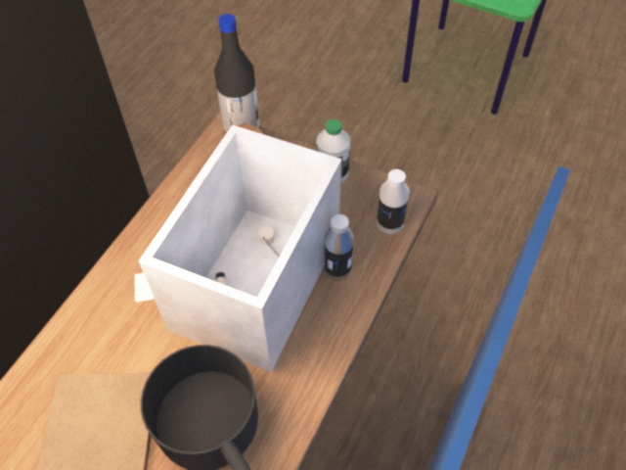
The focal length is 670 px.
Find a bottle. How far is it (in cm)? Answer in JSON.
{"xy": [338, 249], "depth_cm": 112.9}
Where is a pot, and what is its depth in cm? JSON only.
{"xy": [201, 407], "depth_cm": 107.6}
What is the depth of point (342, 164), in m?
1.302
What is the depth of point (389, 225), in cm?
125.2
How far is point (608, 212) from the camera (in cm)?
232.6
